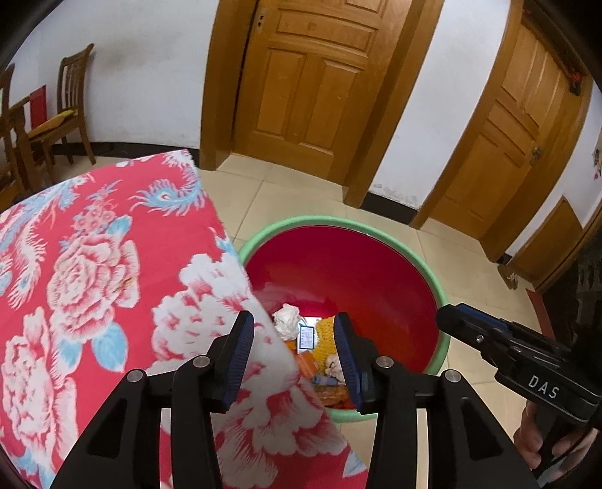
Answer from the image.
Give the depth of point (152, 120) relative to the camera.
1.019 m

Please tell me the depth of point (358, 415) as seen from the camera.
0.158 m

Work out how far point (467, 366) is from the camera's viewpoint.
0.777 m

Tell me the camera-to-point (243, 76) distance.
1.032 m

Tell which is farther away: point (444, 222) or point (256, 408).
point (444, 222)

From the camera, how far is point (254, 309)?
0.172 m

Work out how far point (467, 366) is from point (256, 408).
1.130 m

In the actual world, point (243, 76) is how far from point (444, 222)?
1.703 m

